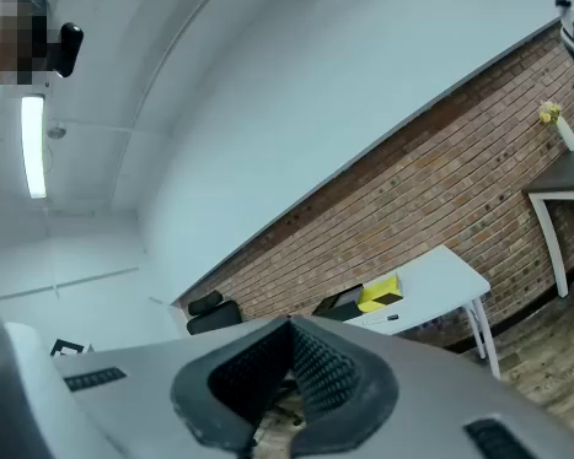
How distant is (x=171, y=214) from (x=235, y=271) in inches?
41.55

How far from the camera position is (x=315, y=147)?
3.416ft

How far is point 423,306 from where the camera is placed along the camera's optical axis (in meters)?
0.505

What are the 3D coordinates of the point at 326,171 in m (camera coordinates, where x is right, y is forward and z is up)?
(0.227, 1.027, 0.337)

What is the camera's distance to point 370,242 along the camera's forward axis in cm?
107.1

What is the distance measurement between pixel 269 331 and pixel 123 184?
3.099m

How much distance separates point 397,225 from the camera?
980 millimetres

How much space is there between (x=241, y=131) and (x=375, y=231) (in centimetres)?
120.0

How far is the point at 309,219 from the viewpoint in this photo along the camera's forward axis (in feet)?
4.164

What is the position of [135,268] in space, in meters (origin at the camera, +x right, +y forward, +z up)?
(-2.204, 2.278, -0.579)

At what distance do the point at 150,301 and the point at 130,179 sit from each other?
1712 mm

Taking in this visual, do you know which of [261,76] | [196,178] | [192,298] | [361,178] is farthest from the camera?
[192,298]

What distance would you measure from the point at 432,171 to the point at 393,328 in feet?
2.826

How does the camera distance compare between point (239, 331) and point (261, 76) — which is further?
point (261, 76)

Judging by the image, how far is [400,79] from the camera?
28.88 inches

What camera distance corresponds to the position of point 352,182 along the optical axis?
1.088 m

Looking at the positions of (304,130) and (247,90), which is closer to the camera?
(304,130)

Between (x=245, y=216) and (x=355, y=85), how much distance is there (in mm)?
1144

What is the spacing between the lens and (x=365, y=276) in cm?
110.8

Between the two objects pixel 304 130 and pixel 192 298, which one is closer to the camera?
pixel 304 130

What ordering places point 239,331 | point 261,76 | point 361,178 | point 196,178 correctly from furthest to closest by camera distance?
1. point 196,178
2. point 261,76
3. point 361,178
4. point 239,331

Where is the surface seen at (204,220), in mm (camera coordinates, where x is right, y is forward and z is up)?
(-757, 1633, 81)

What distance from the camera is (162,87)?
1.354m
